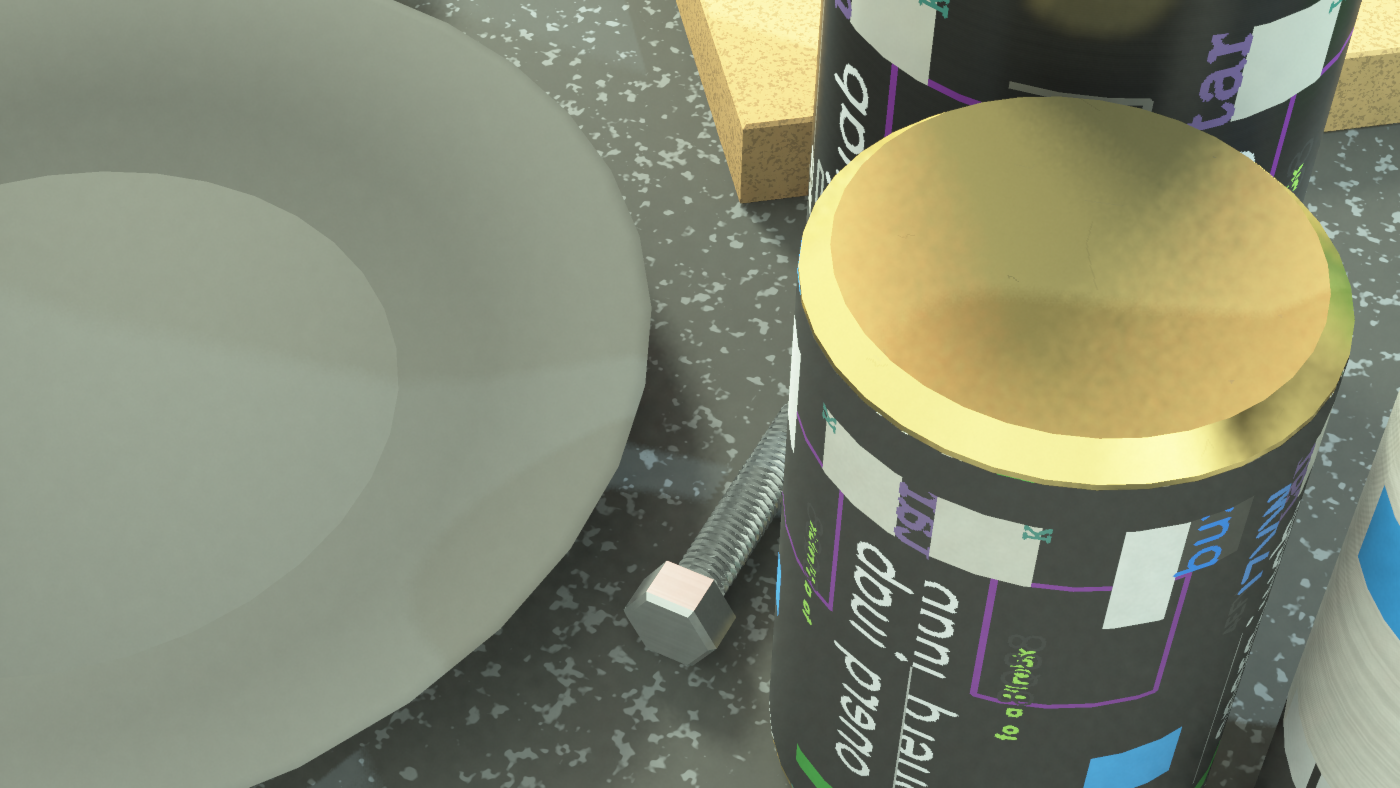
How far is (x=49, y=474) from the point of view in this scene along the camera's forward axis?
1.303 ft

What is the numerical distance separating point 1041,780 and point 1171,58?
0.108 meters

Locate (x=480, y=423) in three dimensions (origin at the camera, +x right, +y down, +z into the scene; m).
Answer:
(-0.041, 0.005, 0.399)

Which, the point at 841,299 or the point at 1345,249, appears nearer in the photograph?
the point at 841,299

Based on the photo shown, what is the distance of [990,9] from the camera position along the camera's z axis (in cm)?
32.0

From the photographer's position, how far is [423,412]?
0.406 m

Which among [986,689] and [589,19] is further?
[589,19]

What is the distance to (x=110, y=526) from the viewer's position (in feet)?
1.277

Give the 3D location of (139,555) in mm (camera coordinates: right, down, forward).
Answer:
(-100, 29, 385)

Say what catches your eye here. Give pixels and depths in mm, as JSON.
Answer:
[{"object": "bolt", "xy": [698, 587], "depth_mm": 367}]

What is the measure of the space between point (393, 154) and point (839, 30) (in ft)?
0.422

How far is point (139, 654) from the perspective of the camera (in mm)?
370

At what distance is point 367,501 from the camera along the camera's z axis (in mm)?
393

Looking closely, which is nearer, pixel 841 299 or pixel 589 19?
pixel 841 299

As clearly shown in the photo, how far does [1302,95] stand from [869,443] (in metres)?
0.108

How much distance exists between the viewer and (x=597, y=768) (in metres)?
0.360

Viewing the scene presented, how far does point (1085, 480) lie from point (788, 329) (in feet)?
0.562

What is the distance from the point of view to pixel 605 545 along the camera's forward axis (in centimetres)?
39.3
